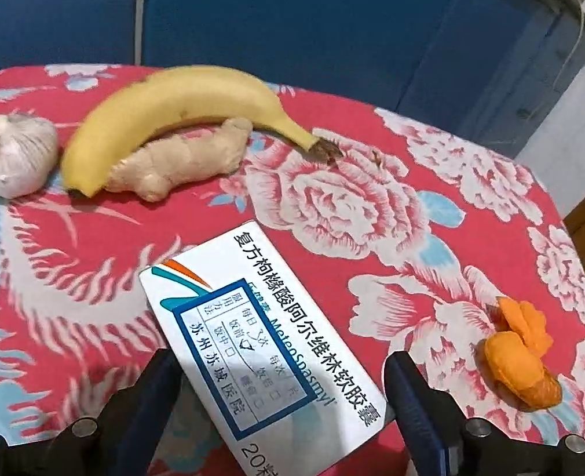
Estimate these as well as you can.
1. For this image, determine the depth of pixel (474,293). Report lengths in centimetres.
19.6 centimetres.
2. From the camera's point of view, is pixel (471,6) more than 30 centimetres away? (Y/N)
Y.
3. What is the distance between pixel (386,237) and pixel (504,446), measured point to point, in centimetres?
14.8 centimetres.
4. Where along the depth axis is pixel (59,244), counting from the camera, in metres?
0.147 metres.
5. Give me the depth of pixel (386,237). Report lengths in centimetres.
20.2 centimetres.
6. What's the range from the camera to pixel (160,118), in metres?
0.188 metres.
